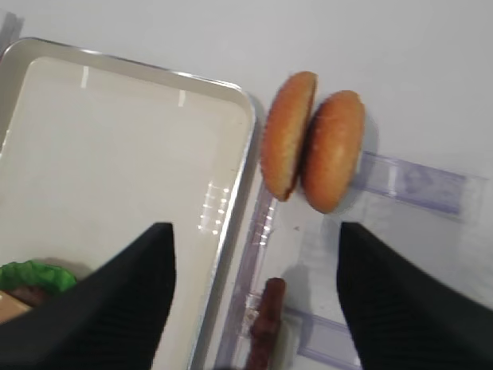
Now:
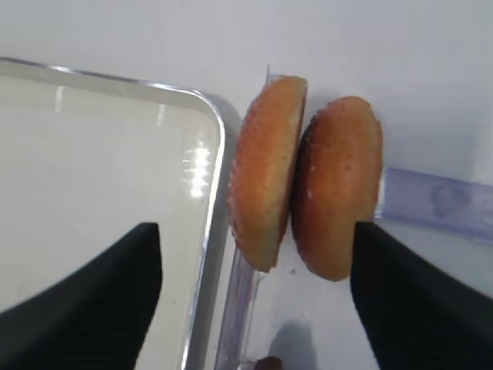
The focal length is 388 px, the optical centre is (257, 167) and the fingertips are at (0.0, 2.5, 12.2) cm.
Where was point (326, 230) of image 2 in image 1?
[325, 169]
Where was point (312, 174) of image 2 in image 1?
[318, 134]
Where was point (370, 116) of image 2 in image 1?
[358, 102]
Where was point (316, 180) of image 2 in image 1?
[320, 138]
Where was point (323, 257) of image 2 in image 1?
[321, 194]
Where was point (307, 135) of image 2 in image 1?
[316, 113]
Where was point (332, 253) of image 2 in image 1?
[328, 189]
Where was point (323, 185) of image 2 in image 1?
[325, 140]
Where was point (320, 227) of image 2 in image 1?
[321, 167]
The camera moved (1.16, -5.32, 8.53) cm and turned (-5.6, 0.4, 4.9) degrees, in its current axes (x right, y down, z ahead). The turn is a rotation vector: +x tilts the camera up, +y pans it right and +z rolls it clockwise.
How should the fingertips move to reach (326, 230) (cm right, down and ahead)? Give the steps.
In image 1: (325, 169)
Lens distortion: small
Without the rotation = (325, 169) rotated by (5.6, -0.4, -4.9) degrees = (321, 125)
Shift in y = 125 - 230 = -105 px
Pixels from centre = 125 - 167 = -42 px
Depth = (focal length × move down - pixels from centre × move ahead) / shift = (388 × (-5.32) - (-42) × 8.53) / (-105) = (-2064.16 - (-358.26)) / (-105) = -1705.9 / (-105) = 16.2 cm
Right of the camera = (x - centre x) × depth / focal length = (326 - 257) × 16.2 / 388 = 2.9 cm
Down from the camera = (y - centre y) × depth / focal length = (230 - 167) × 16.2 / 388 = 2.6 cm
Offset = (right, down, depth) - fingertips = (2.9, 2.6, 16.2) - (0.0, 2.5, 12.2) = (2.9, 0.1, 4.0) cm
Is that point where the fingertips would close? no
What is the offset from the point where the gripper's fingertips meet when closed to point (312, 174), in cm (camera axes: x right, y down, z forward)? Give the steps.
In image 1: (318, 134)
Lens distortion: small
Without the rotation = (318, 134) rotated by (5.6, -0.4, -4.9) degrees = (311, 90)
Shift in y = 90 - 174 = -84 px
Pixels from centre = 90 - 167 = -77 px
Depth = (focal length × move down - pixels from centre × move ahead) / shift = (388 × (-5.32) - (-77) × 8.53) / (-84) = (-2064.16 - (-656.81)) / (-84) = -1407.35 / (-84) = 16.8 cm
Right of the camera = (x - centre x) × depth / focal length = (312 - 257) × 16.8 / 388 = 2.4 cm
Down from the camera = (y - centre y) × depth / focal length = (174 - 167) × 16.8 / 388 = 0.3 cm
Offset = (right, down, depth) - fingertips = (2.4, 0.3, 16.8) - (0.0, 2.5, 12.2) = (2.4, -2.2, 4.6) cm
Is that point where the fingertips would close? no
